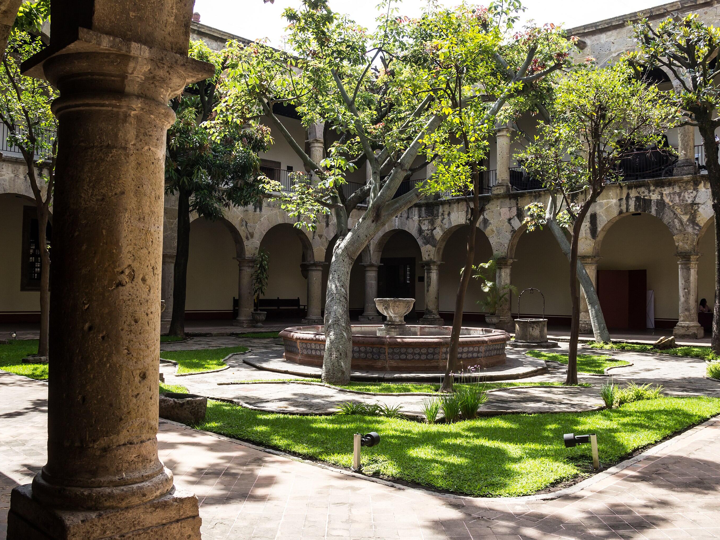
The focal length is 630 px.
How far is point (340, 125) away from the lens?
35.1 feet

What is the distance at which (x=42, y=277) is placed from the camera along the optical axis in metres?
10.4

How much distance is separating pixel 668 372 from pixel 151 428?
10.4m

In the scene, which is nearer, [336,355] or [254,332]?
[336,355]

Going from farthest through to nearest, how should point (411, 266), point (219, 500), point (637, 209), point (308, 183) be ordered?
point (411, 266) > point (637, 209) > point (308, 183) > point (219, 500)

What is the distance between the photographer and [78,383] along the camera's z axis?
8.41 feet

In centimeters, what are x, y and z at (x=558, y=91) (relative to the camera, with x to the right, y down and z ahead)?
(339, -304, 1077)

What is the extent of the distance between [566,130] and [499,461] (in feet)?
22.9

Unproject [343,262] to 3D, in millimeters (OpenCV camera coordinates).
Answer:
(-248, -114, 9553)

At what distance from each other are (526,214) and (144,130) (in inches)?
659

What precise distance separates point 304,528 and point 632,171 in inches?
705

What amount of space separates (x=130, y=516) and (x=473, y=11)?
8.34 metres

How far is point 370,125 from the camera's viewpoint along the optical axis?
10376mm

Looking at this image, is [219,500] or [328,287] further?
[328,287]

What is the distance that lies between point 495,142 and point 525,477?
1929 cm

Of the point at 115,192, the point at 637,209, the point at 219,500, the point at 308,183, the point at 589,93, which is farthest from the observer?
the point at 637,209

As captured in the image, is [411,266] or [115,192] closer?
[115,192]

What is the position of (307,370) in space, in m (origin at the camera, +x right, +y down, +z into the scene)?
(-0.86, 1.66, 10.36)

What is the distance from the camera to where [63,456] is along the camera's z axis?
2575 millimetres

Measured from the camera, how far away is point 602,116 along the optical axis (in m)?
9.39

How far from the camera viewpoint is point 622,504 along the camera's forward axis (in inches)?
162

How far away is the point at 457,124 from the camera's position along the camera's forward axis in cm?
826

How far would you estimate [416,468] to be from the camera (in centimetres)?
478
